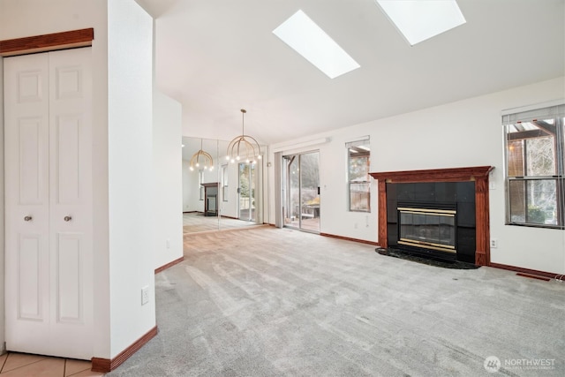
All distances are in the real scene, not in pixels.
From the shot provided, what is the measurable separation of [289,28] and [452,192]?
11.8 ft

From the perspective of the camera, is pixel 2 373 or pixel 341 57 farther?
pixel 341 57

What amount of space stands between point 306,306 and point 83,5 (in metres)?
3.02

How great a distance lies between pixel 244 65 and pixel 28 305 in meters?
3.72

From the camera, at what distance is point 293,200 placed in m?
7.17

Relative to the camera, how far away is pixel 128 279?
5.61ft

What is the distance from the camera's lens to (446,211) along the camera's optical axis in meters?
3.97

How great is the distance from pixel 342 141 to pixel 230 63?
2970mm

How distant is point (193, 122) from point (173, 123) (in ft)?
7.64

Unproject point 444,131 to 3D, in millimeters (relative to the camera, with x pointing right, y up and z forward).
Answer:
(2749, 974, 4012)

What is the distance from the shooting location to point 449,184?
12.9 ft

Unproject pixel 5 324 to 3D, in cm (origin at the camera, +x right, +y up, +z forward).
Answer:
(-204, -100, 175)

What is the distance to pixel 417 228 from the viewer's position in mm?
4379

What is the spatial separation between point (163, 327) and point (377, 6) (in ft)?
12.5

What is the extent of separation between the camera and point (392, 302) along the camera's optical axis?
8.07 feet

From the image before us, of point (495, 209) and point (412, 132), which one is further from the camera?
point (412, 132)

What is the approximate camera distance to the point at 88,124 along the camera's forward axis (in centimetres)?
169

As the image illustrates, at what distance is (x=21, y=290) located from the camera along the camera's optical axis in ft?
5.72

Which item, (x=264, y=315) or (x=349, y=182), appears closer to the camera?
(x=264, y=315)

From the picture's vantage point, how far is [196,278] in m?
3.17

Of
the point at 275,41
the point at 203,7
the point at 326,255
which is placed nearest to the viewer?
the point at 203,7

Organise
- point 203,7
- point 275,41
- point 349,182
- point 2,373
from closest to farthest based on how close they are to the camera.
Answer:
1. point 2,373
2. point 203,7
3. point 275,41
4. point 349,182

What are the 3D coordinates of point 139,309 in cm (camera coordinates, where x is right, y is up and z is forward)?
(-108, -92, 180)
